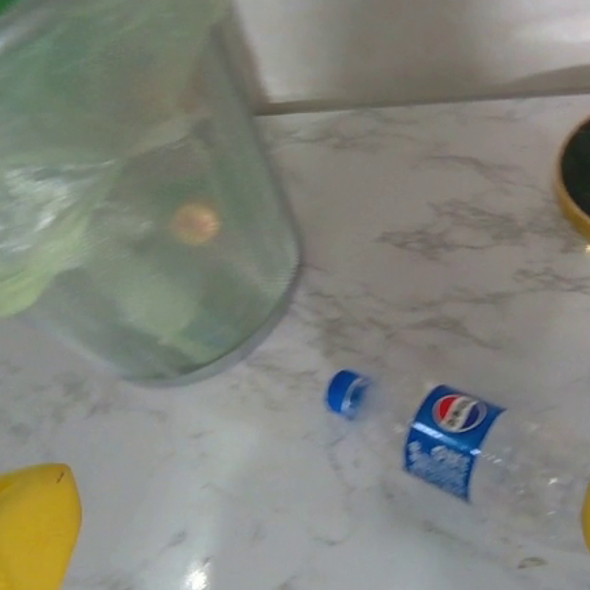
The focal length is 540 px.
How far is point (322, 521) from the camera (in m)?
0.341
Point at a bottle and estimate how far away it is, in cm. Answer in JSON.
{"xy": [506, 461], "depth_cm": 28.0}
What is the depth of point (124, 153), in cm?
26.0
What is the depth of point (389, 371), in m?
0.385
